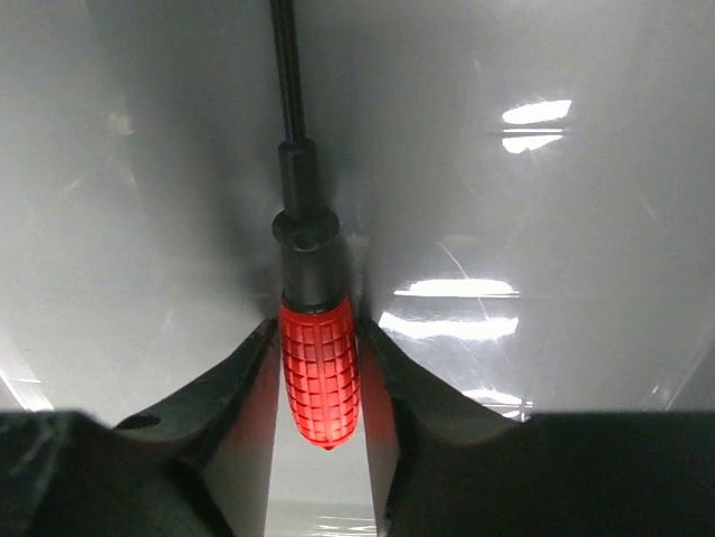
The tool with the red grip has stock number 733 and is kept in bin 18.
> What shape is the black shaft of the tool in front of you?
It is a long, thin, straight rod.
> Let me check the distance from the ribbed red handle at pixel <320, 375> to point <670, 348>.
11.0 cm
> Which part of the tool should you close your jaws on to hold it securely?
The red textured grip
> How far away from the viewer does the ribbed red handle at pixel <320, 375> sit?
14.1 cm
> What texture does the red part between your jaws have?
A raised grid of small bumps
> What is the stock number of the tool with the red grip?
Stock number 733
